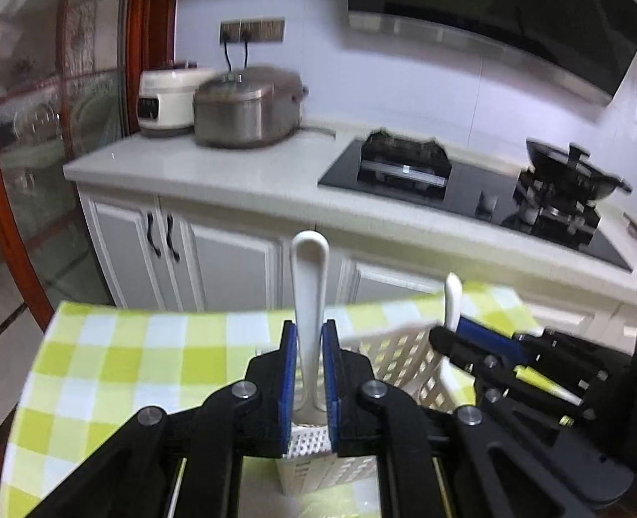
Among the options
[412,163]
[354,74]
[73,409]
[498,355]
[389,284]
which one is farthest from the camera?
[354,74]

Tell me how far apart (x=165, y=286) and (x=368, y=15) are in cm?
100.1

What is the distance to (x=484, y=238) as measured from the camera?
1.565ft

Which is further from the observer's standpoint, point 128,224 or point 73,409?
point 128,224

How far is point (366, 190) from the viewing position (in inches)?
22.62

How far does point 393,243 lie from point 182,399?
419 millimetres

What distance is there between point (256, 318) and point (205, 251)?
0.342m

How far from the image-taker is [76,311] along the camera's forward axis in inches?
14.52

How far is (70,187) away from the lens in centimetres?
85.0

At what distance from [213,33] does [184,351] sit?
1.145 m

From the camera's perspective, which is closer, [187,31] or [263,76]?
[263,76]

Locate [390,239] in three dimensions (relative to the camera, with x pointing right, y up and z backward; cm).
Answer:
(12.6, 3.4, -53.2)

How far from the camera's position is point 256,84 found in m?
0.663

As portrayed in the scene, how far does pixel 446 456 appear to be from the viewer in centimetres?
6.3

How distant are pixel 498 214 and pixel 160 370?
65.7cm

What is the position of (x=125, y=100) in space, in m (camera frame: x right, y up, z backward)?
(-0.798, 0.657, -0.967)

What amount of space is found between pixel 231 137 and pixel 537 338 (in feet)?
2.495

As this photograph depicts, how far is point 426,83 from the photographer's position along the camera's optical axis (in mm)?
840

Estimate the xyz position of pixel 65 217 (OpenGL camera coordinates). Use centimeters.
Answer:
(-94.4, 15.1, -85.6)

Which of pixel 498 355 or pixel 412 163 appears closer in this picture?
pixel 498 355

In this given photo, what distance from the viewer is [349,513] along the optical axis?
0.217 meters

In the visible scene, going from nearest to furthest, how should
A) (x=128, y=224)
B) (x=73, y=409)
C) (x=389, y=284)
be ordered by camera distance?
(x=73, y=409) → (x=389, y=284) → (x=128, y=224)

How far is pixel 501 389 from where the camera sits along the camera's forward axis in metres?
0.118
